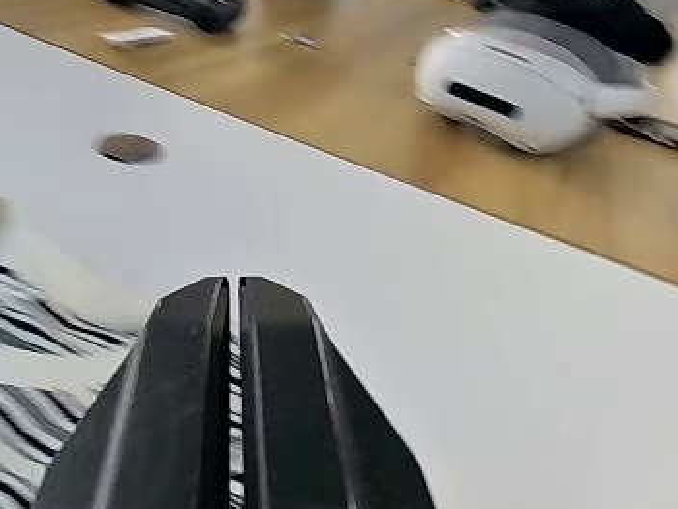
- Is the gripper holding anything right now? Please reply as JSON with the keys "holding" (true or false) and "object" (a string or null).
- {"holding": false, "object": null}
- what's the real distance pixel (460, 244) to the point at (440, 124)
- 8.6 in
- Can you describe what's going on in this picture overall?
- A dark two-fingered gripper reaches over a plain white surface, with some black-and-white striped material at the left. Beyond the white surface's edge is a wood-coloured surface with a rounded white device and a few dark items on it. The picture is somewhat blurred, as if the camera was moving.
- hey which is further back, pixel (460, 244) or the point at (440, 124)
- the point at (440, 124)
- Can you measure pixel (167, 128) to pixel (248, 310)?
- 15.5 in
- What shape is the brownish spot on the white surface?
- Round, looking like an oval
